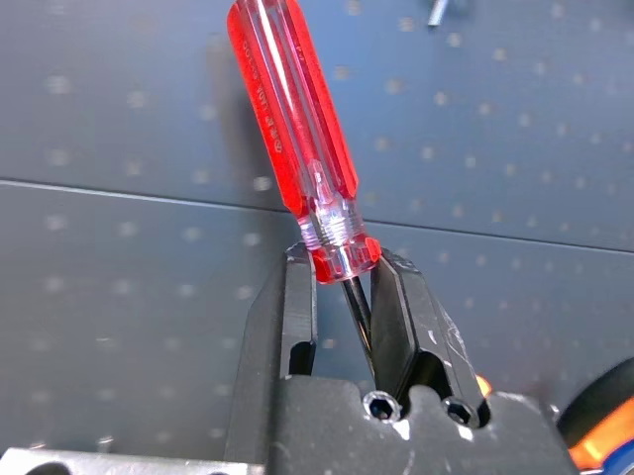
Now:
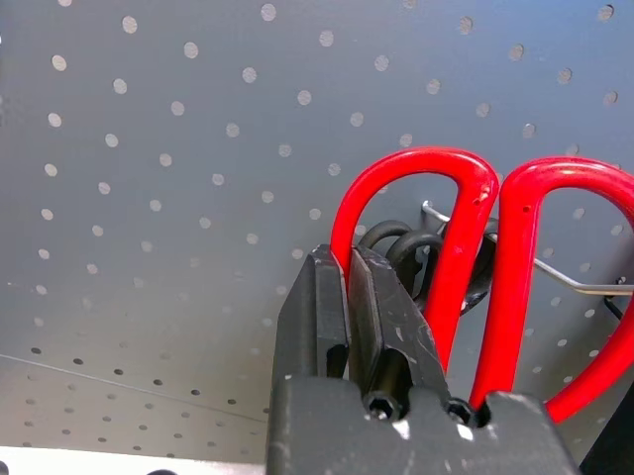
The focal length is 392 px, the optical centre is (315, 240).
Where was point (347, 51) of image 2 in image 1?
out of view
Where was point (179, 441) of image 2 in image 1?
out of view
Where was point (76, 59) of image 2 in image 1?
out of view
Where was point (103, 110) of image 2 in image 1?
out of view
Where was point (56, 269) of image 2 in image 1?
out of view
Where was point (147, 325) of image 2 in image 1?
out of view
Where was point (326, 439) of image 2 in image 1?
on the gripper
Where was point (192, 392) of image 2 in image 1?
out of view
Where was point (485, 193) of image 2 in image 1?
moved
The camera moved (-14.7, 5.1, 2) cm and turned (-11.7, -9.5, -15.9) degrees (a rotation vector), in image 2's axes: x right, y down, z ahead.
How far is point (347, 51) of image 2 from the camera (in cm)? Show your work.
Same point in image 1: out of view, so can't triangulate
Estimated depth ≈ 15.9 cm
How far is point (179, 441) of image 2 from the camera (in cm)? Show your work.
Same point in image 1: out of view, so can't triangulate
Estimated depth ≈ 27.7 cm
